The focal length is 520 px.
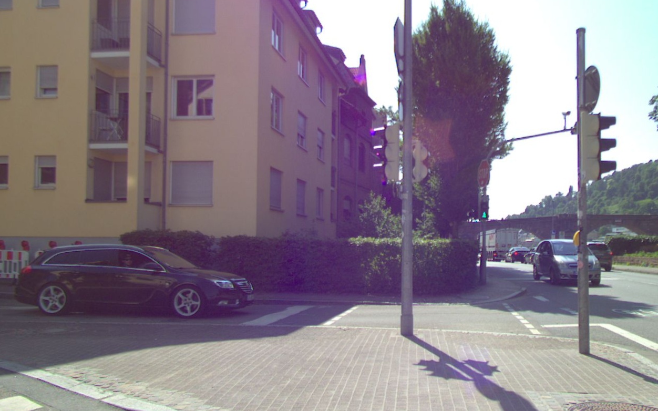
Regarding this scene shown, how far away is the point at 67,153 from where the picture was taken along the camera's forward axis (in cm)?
1743

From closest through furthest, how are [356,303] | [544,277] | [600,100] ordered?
[600,100] < [356,303] < [544,277]

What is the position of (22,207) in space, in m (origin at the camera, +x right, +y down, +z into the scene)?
(-9.48, 0.09, 17.65)

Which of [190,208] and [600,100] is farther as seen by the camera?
[190,208]

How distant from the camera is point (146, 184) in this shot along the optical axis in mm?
18336

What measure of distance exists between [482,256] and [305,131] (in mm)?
10261

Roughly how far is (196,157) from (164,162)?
1071 millimetres

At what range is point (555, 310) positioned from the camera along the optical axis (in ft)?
37.1

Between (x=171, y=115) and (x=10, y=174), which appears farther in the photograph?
(x=10, y=174)

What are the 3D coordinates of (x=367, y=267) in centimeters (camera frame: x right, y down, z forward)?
(113, 174, 1498)

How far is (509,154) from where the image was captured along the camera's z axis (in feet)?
78.3

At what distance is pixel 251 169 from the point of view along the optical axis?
1744cm

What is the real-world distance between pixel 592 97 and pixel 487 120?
1287cm

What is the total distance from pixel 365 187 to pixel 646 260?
63.7ft

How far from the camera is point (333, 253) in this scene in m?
15.0

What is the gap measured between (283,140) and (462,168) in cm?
678

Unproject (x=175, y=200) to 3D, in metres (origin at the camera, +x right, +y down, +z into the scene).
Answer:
(-4.97, -0.14, 18.03)

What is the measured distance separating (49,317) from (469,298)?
9.92 m

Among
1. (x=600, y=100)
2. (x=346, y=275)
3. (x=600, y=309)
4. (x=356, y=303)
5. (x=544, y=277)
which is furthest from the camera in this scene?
(x=544, y=277)

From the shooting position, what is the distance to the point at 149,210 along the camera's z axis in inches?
687

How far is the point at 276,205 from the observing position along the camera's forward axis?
19.6 m

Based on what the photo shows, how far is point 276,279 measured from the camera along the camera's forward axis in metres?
15.4

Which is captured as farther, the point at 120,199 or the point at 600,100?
the point at 120,199
